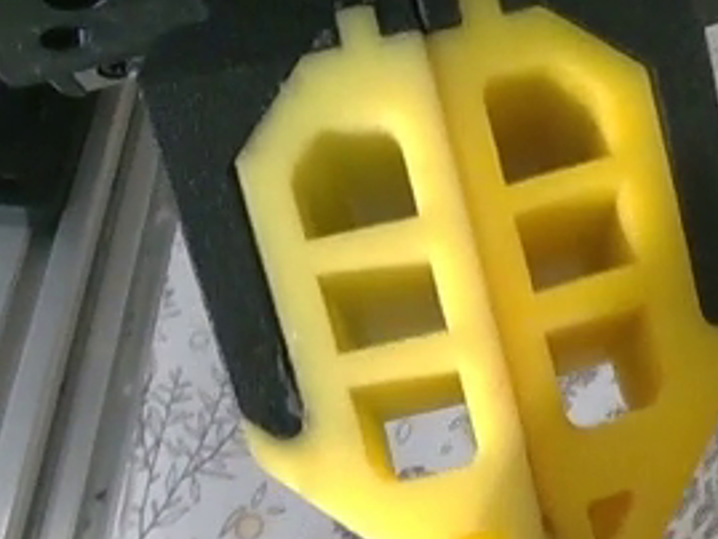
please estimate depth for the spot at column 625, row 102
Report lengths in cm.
approx. 9.6 cm
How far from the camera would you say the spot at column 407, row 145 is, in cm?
approx. 9.6 cm
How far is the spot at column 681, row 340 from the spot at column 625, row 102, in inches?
approx. 0.9 in
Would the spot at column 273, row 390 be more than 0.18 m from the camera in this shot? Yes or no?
no
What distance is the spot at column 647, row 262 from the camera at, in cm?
approx. 9.7 cm
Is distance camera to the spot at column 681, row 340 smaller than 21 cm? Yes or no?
yes
